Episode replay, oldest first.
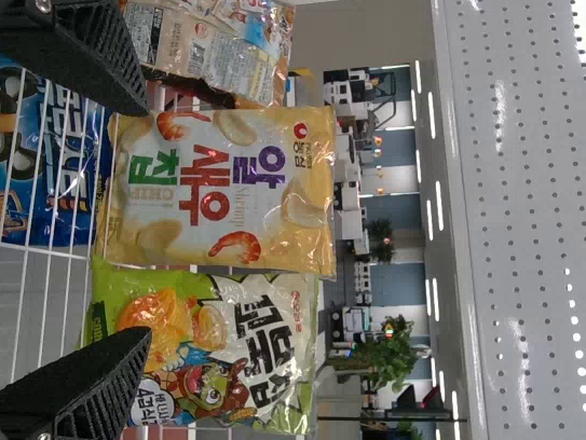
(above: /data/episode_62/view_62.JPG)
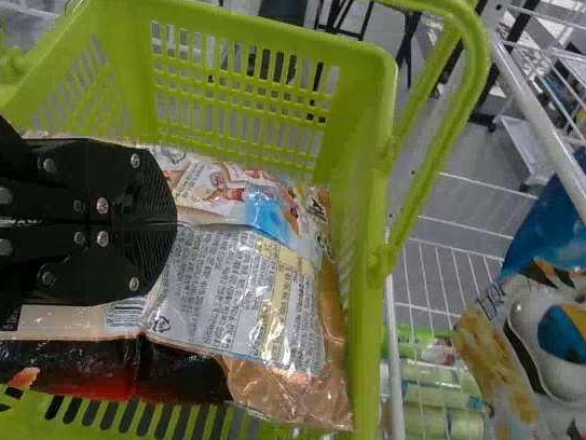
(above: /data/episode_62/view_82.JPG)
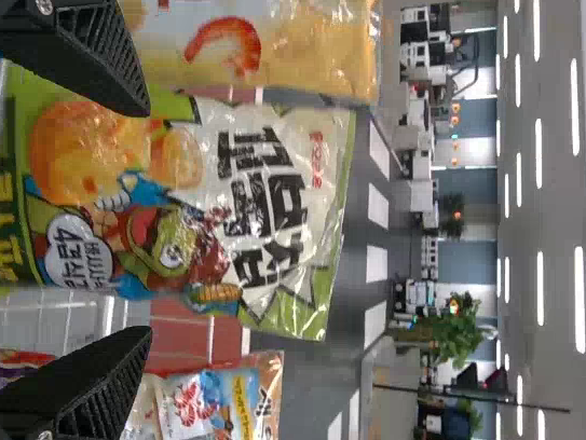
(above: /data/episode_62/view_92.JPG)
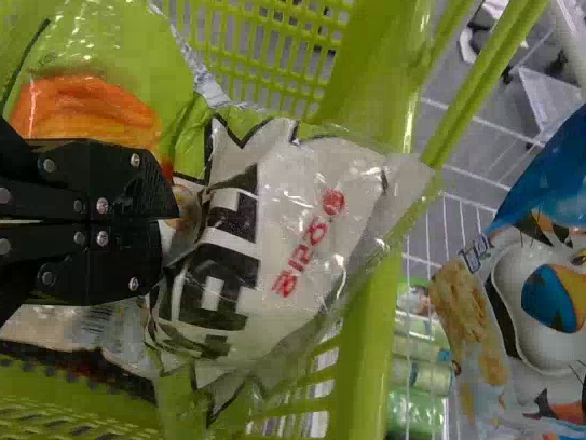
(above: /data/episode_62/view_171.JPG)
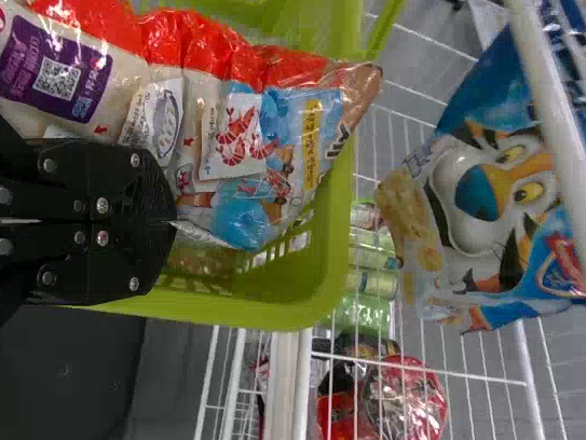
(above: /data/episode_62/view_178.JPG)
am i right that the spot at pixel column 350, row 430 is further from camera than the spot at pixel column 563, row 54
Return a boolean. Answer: True
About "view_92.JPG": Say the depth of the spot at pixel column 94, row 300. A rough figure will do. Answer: 341 millimetres.
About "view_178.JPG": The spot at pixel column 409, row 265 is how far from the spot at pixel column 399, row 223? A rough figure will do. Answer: 46 millimetres.
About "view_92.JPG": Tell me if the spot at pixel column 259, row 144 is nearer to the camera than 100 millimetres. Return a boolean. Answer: False
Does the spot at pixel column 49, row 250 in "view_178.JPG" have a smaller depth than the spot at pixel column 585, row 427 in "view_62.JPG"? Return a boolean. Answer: True
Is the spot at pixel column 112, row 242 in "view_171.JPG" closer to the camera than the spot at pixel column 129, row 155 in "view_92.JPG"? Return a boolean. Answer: True
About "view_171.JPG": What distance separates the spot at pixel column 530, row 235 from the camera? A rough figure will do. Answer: 346 millimetres.
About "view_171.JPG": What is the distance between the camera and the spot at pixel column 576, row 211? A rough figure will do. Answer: 316 millimetres.
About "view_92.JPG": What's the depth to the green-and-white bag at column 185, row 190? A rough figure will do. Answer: 261 millimetres.
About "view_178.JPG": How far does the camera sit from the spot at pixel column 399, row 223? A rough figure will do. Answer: 443 millimetres.
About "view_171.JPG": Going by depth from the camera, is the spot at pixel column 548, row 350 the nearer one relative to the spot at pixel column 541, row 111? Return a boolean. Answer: True
